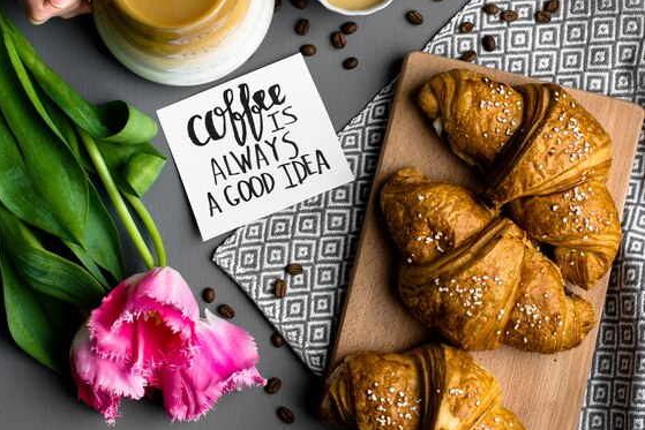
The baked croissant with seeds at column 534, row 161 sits 28.5 in from the camera.
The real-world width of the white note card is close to 3.9 in.
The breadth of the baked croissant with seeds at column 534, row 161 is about 3.2 in.
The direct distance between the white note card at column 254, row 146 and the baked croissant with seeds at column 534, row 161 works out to 6.9 in.
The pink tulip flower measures 4.1 in across.
